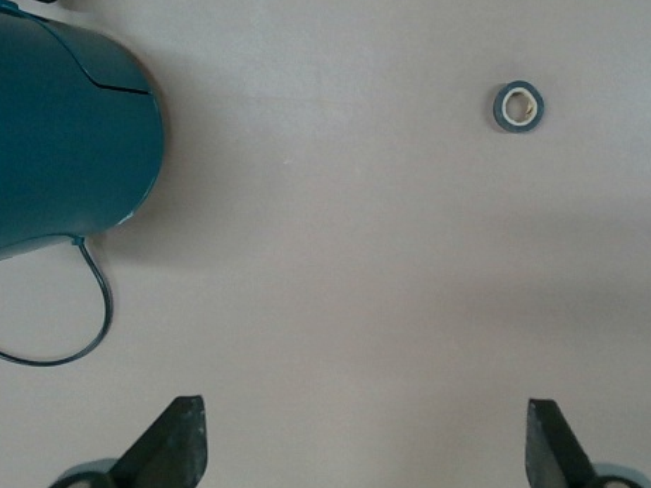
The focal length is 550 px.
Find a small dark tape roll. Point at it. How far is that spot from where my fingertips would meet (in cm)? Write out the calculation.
Where the fingertips would meet: pixel (366, 434), depth ≈ 16.4 cm
Small dark tape roll: pixel (516, 88), depth ≈ 58.8 cm
Ahead = object depth − fingertip depth = 58.8 − 16.4 = 42.4 cm
Right of the fingertips ≈ 13.5 cm
Down from the fingertips ≈ -21.2 cm
Total distance = √(ahead² + right² + down²) = √(42.4² + 13.5² + (-21.2)²) = 49.3 cm
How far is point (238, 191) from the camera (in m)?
0.622
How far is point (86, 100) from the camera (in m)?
0.473
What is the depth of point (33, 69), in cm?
42.0
